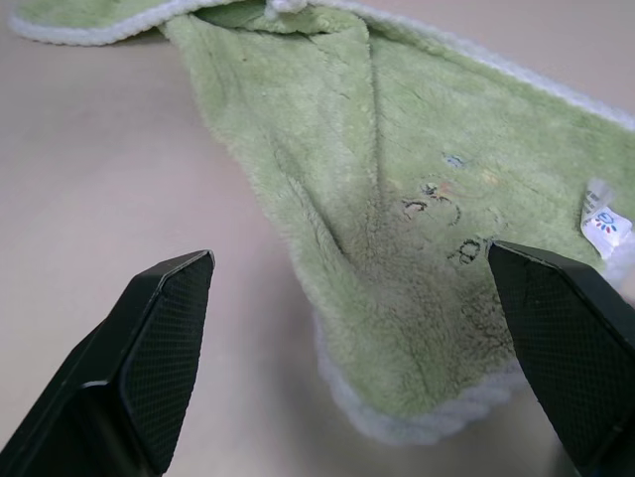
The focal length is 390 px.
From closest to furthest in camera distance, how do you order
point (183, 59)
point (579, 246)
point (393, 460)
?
point (393, 460), point (579, 246), point (183, 59)

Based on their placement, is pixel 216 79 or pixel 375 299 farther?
pixel 216 79

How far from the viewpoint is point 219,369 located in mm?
121

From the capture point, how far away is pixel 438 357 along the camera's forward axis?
115 mm

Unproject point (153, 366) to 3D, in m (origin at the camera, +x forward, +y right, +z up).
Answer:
(0.066, -0.027, -0.022)

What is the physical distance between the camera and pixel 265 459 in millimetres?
107

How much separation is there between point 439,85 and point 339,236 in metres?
0.117

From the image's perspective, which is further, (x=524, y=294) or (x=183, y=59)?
(x=183, y=59)

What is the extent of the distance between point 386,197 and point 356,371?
0.253 feet

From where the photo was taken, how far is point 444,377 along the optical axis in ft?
0.359

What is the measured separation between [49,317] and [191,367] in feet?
0.263

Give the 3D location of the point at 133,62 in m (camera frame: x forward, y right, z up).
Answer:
(0.217, -0.100, 0.098)

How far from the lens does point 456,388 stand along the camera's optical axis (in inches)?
4.22

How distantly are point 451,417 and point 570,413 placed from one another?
4.0cm

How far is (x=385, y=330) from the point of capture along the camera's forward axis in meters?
0.121

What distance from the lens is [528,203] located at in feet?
0.527

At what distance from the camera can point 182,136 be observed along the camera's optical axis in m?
0.178

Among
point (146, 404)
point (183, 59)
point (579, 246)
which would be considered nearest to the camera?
point (146, 404)

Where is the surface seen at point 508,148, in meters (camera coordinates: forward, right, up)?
(0.182, 0.092, 0.042)

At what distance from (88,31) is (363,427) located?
0.268 meters

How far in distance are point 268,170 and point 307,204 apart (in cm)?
2.1

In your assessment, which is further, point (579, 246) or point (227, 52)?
point (227, 52)

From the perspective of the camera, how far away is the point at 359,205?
0.158 metres
